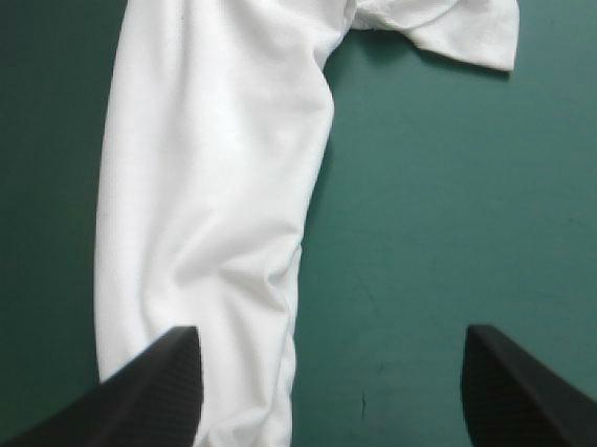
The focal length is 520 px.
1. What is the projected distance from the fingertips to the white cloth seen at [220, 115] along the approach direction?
Roughly 162 mm ahead of the tips.
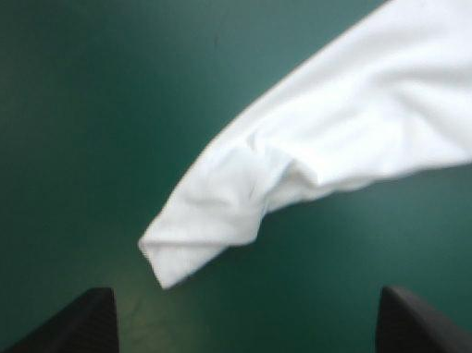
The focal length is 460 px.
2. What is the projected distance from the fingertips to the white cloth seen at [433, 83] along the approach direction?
Roughly 153 mm ahead of the tips.
